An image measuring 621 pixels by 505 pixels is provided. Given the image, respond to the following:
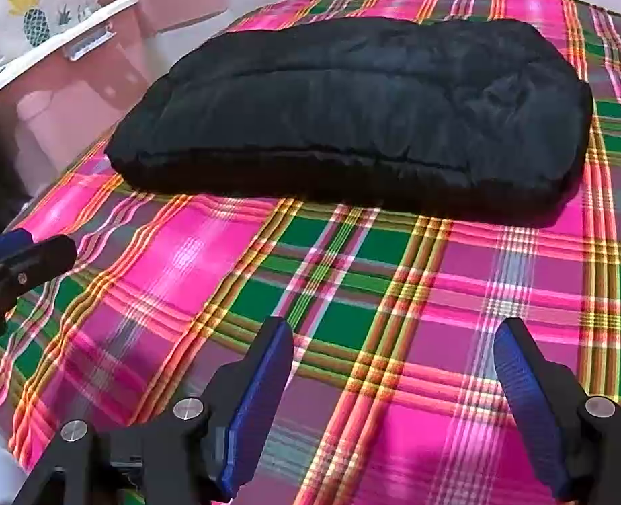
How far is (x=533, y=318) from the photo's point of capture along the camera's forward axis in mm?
243

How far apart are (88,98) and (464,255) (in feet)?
2.534

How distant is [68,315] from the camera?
0.339 m

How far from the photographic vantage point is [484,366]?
23.1 cm

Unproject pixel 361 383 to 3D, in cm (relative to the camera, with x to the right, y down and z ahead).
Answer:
(2.9, 8.1, 24.6)

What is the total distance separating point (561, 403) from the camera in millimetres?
70

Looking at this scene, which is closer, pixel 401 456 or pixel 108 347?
pixel 401 456

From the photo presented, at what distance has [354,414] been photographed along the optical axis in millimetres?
233

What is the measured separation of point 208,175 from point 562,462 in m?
0.385

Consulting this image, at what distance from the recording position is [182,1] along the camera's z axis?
1.048 metres

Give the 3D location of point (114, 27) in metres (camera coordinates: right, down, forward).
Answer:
(-0.435, -0.448, 0.706)

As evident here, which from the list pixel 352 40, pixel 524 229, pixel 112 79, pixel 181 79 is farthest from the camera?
pixel 112 79

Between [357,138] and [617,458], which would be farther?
[357,138]

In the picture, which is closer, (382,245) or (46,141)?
(382,245)

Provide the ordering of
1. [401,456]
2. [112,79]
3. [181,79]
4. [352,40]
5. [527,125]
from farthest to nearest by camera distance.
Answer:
[112,79], [181,79], [352,40], [527,125], [401,456]

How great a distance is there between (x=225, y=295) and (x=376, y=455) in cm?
17.1

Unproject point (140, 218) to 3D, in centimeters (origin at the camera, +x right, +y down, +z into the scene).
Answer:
(-18.7, -3.3, 42.5)

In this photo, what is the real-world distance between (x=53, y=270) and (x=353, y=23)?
0.409 m

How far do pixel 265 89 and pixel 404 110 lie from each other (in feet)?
0.413

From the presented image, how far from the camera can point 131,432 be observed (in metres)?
0.078

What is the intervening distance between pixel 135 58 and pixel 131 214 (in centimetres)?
56.6

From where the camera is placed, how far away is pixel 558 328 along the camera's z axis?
0.233 metres

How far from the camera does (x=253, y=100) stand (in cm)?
34.6
